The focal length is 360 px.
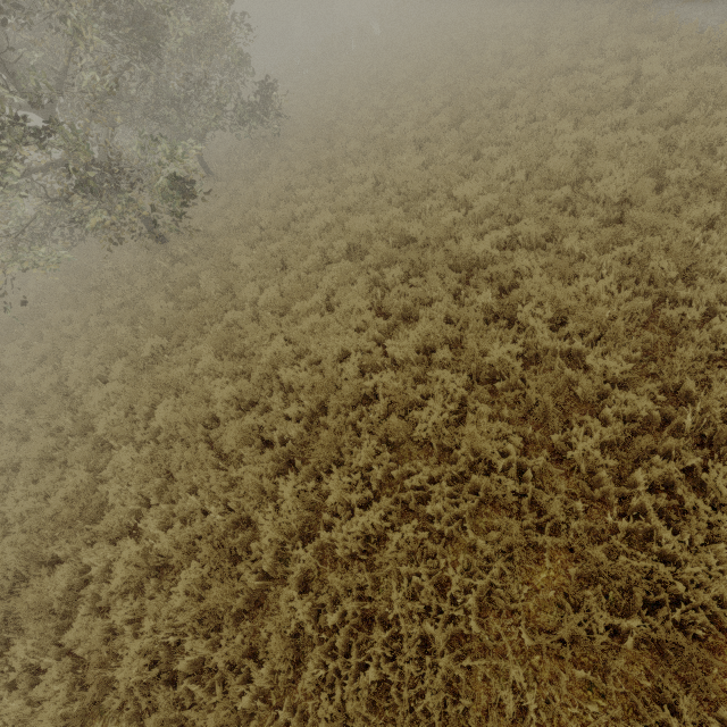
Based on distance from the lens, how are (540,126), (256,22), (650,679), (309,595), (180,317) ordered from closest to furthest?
(650,679) → (309,595) → (180,317) → (540,126) → (256,22)

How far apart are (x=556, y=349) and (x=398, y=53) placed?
85.9 ft

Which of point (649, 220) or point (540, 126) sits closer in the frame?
point (649, 220)

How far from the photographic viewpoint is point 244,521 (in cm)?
575

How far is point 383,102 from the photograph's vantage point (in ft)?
55.9

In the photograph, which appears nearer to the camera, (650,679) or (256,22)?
(650,679)

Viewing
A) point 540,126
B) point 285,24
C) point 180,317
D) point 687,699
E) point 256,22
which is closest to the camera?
point 687,699

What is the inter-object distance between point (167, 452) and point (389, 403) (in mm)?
4405

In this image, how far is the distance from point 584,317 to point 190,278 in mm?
10866

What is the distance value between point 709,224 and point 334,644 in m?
9.08

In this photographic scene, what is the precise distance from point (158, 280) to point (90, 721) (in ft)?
36.4

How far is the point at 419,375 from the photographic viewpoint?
6410 millimetres

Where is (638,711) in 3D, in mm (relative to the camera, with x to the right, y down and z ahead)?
(2442, 3087, 3223)

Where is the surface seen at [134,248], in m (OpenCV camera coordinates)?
(-9.23, -4.65, 14.66)

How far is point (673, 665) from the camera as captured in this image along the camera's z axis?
3.10 m

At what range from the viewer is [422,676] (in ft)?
12.7

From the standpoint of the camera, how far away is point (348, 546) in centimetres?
468

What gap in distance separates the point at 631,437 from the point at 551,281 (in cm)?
303

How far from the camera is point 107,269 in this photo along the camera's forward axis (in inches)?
560

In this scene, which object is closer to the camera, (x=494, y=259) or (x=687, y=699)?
(x=687, y=699)

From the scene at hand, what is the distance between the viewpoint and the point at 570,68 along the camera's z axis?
515 inches

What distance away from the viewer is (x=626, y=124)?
29.1 feet
